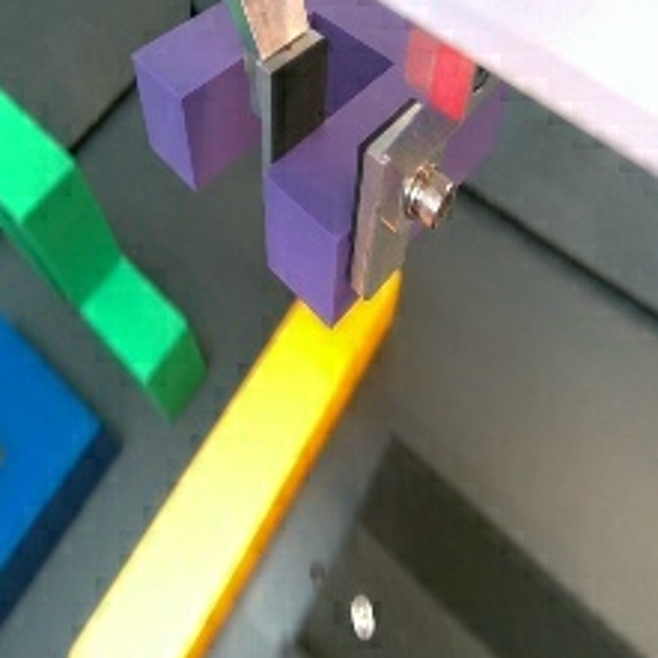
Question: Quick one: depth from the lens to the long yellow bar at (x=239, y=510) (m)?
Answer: 0.206 metres.

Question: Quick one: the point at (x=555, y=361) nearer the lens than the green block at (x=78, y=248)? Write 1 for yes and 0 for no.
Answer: 0

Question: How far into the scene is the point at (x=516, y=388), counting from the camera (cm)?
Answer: 26.9 centimetres.

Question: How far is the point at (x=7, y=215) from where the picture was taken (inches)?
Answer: 8.2 inches.

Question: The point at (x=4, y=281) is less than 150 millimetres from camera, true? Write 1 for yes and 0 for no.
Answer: 0

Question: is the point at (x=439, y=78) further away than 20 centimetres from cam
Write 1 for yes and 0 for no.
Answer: 0

